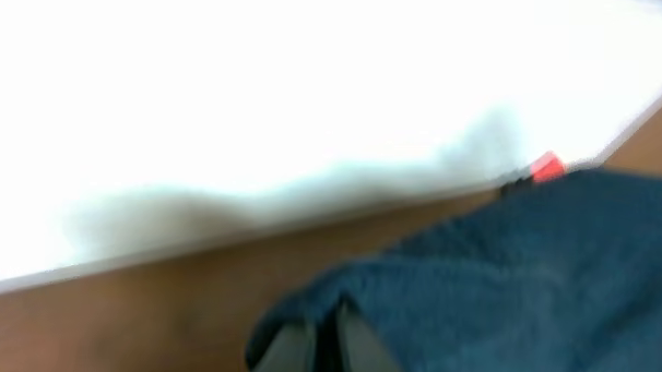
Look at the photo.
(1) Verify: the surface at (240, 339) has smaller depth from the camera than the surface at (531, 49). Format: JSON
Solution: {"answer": true}
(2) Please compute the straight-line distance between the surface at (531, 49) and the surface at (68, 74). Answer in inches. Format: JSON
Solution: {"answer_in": 20.4}
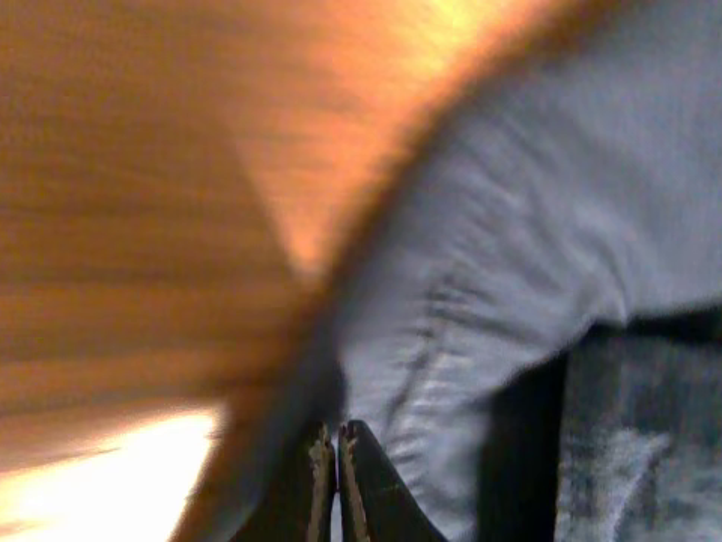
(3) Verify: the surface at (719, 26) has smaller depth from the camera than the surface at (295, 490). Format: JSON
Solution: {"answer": false}
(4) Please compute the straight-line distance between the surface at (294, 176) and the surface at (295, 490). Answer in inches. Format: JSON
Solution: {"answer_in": 2.1}
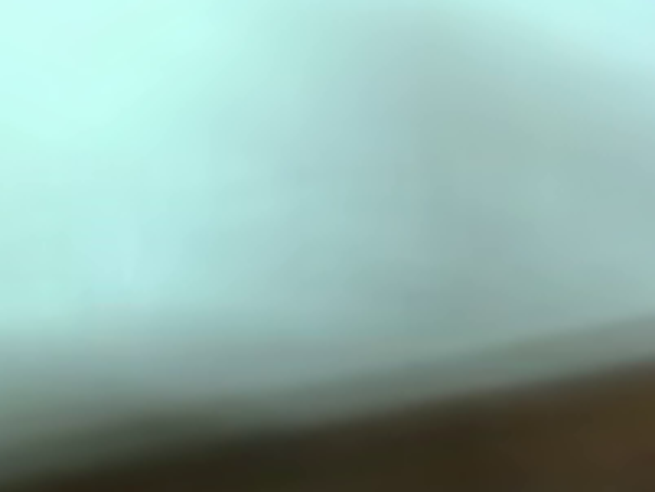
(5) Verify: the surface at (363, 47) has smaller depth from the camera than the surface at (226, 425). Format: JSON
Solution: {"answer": true}
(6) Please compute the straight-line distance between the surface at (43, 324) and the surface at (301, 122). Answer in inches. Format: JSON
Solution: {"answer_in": 5.5}
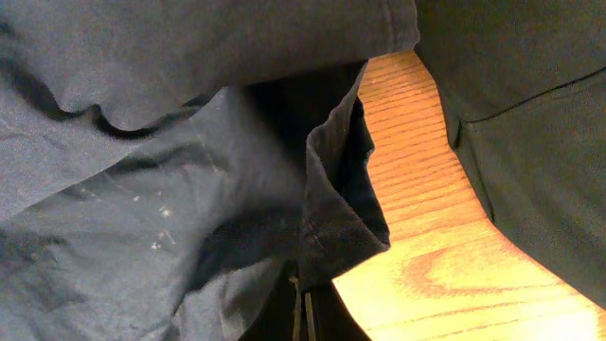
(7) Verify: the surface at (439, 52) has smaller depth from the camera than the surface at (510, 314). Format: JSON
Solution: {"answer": true}
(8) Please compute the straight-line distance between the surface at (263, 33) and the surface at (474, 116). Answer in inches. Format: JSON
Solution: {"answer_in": 5.3}
